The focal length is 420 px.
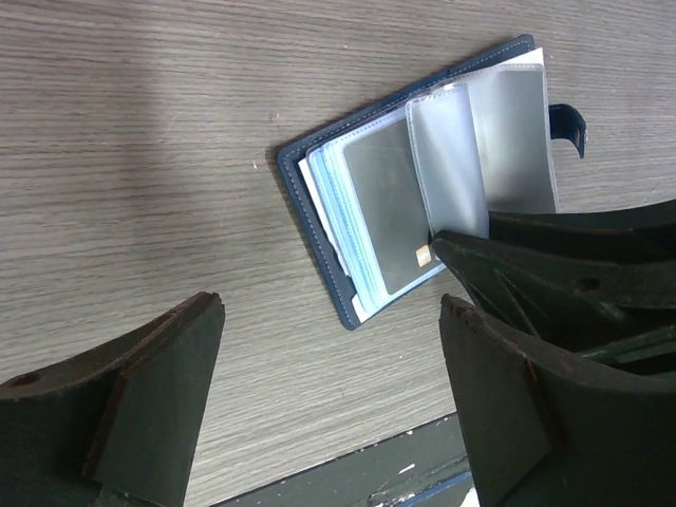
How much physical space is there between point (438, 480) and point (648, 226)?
0.744ft

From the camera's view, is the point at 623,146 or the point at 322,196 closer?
the point at 322,196

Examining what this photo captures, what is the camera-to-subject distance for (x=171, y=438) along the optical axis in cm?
10.5

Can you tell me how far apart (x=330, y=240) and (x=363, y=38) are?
9.3 cm

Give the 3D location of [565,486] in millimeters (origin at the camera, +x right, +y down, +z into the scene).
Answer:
(41, 41, 74)

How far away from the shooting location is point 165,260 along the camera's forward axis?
0.564 ft

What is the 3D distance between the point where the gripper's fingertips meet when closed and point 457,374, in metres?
0.049

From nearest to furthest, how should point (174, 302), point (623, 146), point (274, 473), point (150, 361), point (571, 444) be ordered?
1. point (571, 444)
2. point (150, 361)
3. point (174, 302)
4. point (274, 473)
5. point (623, 146)

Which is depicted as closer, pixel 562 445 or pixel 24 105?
pixel 562 445

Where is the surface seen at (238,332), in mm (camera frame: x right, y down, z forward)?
(-48, 36, 196)

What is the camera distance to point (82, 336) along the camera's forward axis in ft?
0.540

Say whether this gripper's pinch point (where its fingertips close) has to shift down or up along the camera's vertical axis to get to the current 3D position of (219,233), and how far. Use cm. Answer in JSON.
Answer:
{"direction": "up", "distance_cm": 2.8}

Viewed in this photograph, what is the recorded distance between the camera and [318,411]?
0.759ft

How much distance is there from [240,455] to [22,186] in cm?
15.8

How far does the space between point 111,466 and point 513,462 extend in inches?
3.25

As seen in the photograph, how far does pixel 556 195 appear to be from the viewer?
0.228 meters

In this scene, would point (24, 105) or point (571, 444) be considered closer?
point (571, 444)

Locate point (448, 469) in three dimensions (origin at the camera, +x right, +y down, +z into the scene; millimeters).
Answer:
(80, 157, 302)

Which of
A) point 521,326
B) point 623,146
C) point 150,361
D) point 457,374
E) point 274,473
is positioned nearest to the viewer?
point 150,361

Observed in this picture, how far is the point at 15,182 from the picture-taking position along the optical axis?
142mm

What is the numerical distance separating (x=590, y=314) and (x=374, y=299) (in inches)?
3.90

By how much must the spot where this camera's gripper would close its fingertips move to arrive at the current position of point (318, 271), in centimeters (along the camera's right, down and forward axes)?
(-0.7, -1.0, 5.8)

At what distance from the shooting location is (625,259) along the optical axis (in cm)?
18.0

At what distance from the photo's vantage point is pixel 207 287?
183 millimetres

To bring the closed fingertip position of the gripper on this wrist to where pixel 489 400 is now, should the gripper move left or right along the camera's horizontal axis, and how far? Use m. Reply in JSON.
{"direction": "right", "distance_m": 0.041}

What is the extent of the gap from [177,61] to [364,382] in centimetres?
18.7

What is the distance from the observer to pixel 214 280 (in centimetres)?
18.4
